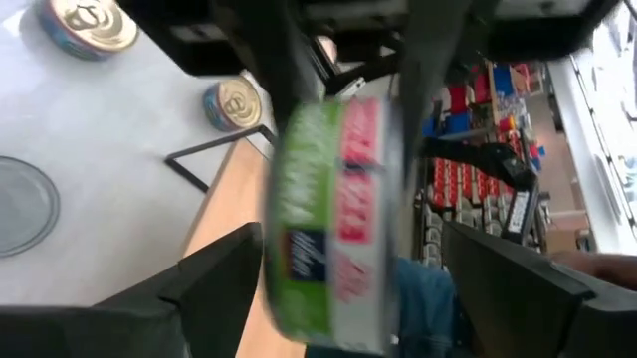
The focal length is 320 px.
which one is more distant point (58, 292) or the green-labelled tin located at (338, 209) Point (58, 292).
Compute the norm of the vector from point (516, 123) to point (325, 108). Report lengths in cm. Approximately 424.5 centimetres.
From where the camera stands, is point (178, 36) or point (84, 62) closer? Point (178, 36).
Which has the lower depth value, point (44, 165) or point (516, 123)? Point (44, 165).
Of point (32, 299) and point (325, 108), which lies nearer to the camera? Point (325, 108).
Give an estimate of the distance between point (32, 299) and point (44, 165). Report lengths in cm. Approximately 12.9 centimetres.
